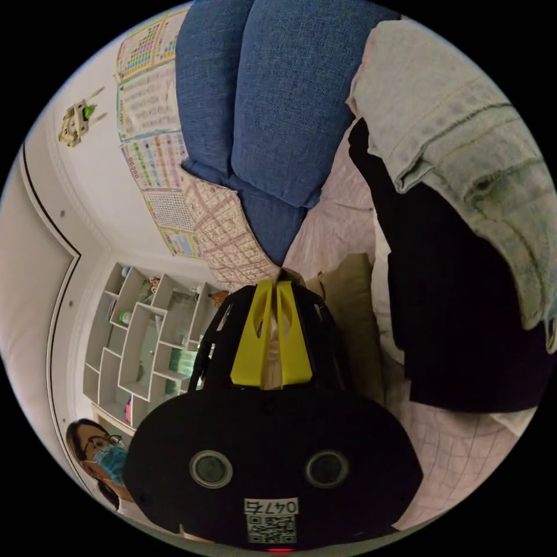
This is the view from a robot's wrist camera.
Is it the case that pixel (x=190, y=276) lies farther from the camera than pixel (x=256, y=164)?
yes
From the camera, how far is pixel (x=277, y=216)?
Roughly 0.93 m.
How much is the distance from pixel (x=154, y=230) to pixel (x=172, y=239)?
I get 0.36 m.
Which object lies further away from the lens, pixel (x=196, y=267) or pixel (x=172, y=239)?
Looks like pixel (x=196, y=267).
